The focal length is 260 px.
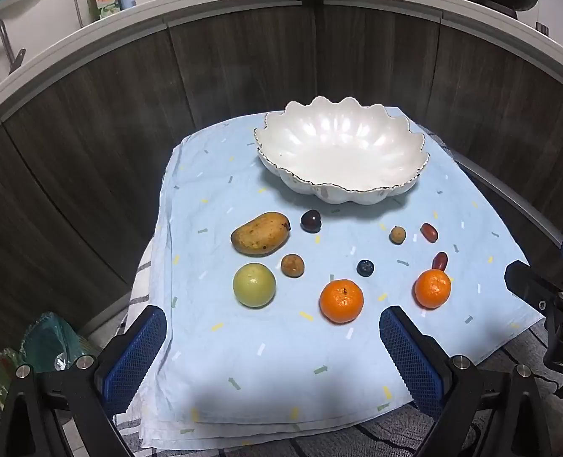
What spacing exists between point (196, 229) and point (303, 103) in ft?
2.06

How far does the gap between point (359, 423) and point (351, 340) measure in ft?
0.30

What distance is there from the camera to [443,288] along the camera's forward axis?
9.56 inches

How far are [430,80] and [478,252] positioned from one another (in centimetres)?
43.2

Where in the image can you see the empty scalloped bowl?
[339, 149]

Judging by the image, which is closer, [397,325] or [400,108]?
[397,325]

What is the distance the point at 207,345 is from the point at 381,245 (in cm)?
24.7

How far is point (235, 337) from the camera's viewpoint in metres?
0.26

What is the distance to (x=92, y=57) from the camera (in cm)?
31.5

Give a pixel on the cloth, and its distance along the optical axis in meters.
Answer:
(276, 361), 0.240 meters

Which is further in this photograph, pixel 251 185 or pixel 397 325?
pixel 251 185

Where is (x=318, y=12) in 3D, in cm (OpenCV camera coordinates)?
(11.5, -63.7, 56.1)

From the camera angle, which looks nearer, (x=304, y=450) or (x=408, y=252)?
(x=304, y=450)

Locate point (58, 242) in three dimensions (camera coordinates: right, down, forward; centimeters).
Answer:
(-55.2, 3.1, 46.5)

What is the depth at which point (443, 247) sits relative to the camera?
0.31 m

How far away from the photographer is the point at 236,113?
647mm

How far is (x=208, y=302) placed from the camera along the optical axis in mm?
286

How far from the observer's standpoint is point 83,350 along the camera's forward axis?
518mm

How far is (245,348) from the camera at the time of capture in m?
0.25
